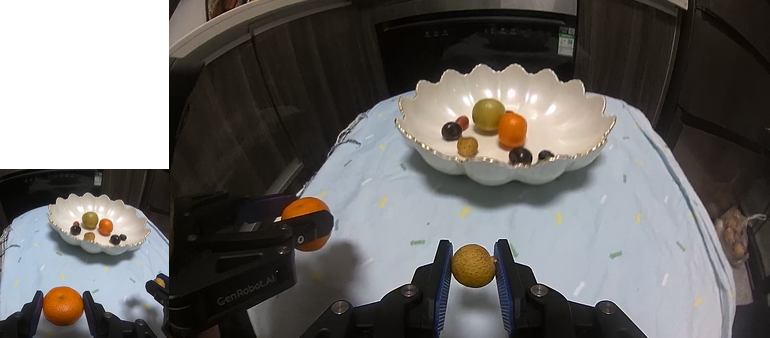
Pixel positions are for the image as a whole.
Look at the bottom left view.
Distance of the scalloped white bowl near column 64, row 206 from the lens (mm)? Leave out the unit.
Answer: 331
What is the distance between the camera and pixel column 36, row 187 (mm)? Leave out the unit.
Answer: 483
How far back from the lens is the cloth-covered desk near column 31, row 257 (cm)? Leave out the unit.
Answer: 23.6
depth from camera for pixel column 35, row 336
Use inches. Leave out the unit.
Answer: 5.1
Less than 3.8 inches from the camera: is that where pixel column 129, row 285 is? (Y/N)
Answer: N
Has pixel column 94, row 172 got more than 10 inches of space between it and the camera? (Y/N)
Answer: Y
